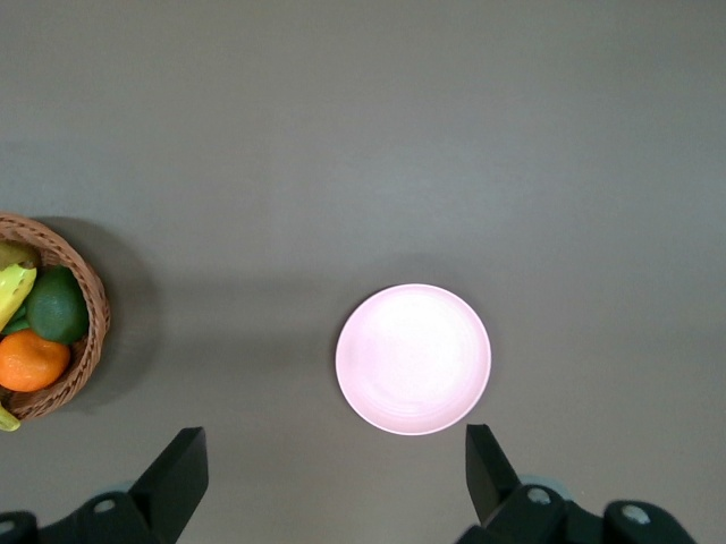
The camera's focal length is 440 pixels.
**Question:** How far are you from the pink plate @ (414, 351)? Measure from the fingertips. In m, please. Digits only.
**Answer:** 0.416

